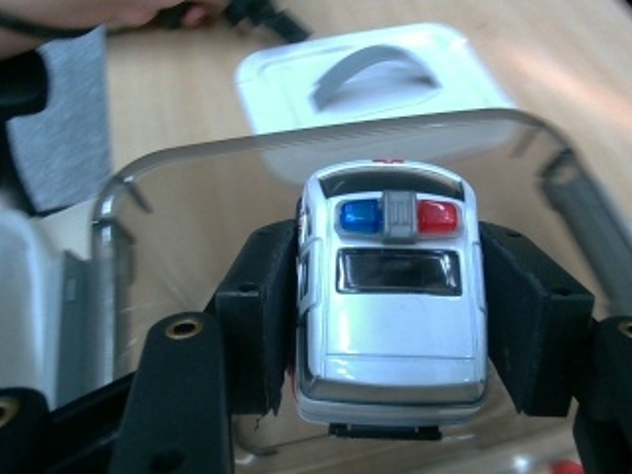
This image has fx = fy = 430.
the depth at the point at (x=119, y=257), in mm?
195 mm or so.
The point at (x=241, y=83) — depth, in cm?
41.1 cm.
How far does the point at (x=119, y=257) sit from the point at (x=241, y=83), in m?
Close to 0.266 m.
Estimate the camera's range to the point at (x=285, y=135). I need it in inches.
I'd estimate 8.5 in.
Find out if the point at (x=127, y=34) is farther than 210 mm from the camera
Yep
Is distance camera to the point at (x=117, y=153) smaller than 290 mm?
Nope
